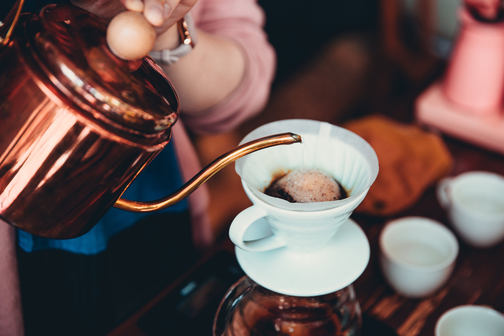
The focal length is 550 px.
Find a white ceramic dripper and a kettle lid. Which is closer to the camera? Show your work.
White ceramic dripper: at (305, 226), depth ≈ 41.6 cm
Kettle lid: at (100, 71), depth ≈ 36.2 cm
Compare the depths: 36.2 < 41.6
Closer: kettle lid
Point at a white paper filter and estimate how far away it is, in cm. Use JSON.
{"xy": [316, 155], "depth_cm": 46.3}
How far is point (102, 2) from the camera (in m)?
0.453
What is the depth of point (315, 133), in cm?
45.6
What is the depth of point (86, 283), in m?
0.625
